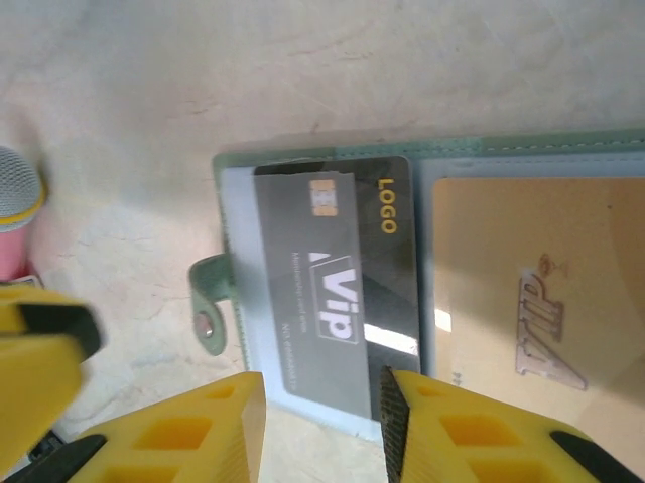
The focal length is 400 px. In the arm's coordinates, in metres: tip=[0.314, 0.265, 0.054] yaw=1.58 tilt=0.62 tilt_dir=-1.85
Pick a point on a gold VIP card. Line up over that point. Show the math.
Gold VIP card: at (540, 256)
Where the gripper would land: (387, 331)
Gap right in the picture ~ 0.037 m
Gap up in the picture ~ 0.031 m
Picture right, in the arm's axes = (cos(yaw), sin(yaw)) = (cos(1.58), sin(1.58)) = (-0.009, 1.000)
Picture up, in the arm's axes = (-sin(yaw), cos(yaw)) = (-1.000, -0.009)
Move = gap right * picture right + gap up * picture up = 0.037 * (-0.009, 1.000) + 0.031 * (-1.000, -0.009) = (-0.031, 0.037) m
New position = tip + move = (0.314, 0.265) + (-0.031, 0.037) = (0.283, 0.302) m
Length of the move = sqrt((-0.031)**2 + 0.037**2) = 0.048 m
Lined up before moving (within 0.02 m)? 0.048 >= 0.02, so no
